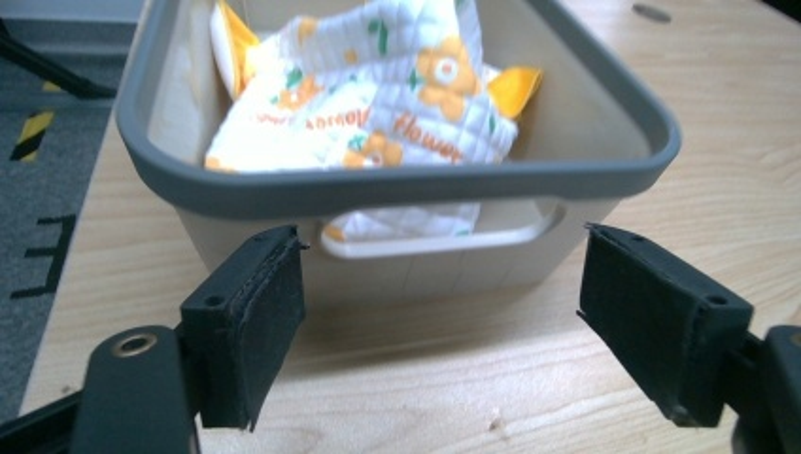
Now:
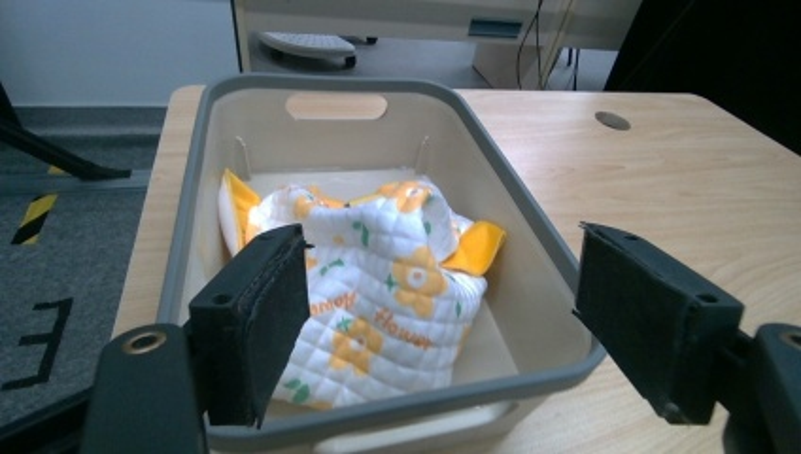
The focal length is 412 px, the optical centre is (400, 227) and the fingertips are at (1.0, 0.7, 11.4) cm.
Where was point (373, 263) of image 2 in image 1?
[393, 68]
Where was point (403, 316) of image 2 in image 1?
[428, 119]
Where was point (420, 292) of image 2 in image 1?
[449, 89]
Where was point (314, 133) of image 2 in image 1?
out of view
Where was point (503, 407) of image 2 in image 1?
[547, 218]
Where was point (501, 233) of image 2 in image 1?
[537, 73]
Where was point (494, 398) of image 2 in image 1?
[538, 188]
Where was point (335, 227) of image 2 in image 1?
[348, 36]
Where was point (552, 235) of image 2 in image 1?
[607, 58]
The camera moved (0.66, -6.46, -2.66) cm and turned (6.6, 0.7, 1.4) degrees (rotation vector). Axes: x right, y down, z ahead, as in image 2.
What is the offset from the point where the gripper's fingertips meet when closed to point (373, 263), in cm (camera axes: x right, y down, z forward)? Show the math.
Match in image 1: (393, 68)
Lens distortion: small
Corrected for the turn = (393, 68) rotated by (-6.6, -0.7, -1.4) degrees = (385, 121)
Disparity in y = 121 - 263 = -142 px
Pixels from centre = 121 - 227 = -106 px
Depth = (focal length * move down - pixels from centre * move ahead) / disparity = (412 * (-6.46) - (-106) * (-2.66)) / (-142) = (-2661.52 - 281.96) / (-142) = -2943.48 / (-142) = 20.7 cm
Right of the camera = (x - centre x) * depth / focal length = (373 - 400) * 20.7 / 412 = -1.4 cm
Down from the camera = (y - centre y) * depth / focal length = (263 - 227) * 20.7 / 412 = 1.8 cm
Offset = (right, down, depth) - fingertips = (-1.4, 1.8, 20.7) - (1.0, 0.7, 11.4) = (-2.4, 1.1, 9.3) cm
Is that point where the fingertips would close? no
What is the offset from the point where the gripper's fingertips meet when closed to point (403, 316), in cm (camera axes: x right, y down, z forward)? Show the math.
Match in image 1: (428, 119)
Lens distortion: small
Corrected for the turn = (428, 119) rotated by (-6.6, -0.7, -1.4) degrees = (420, 168)
Disparity in y = 168 - 316 = -148 px
Pixels from centre = 168 - 227 = -59 px
Depth = (focal length * move down - pixels from centre * move ahead) / disparity = (412 * (-6.46) - (-59) * (-2.66)) / (-148) = (-2661.52 - 156.94) / (-148) = -2818.46 / (-148) = 19.0 cm
Right of the camera = (x - centre x) * depth / focal length = (403 - 400) * 19.0 / 412 = 0.1 cm
Down from the camera = (y - centre y) * depth / focal length = (316 - 227) * 19.0 / 412 = 4.1 cm
Offset = (right, down, depth) - fingertips = (0.1, 4.1, 19.0) - (1.0, 0.7, 11.4) = (-0.9, 3.4, 7.6) cm
Is that point where the fingertips would close? no
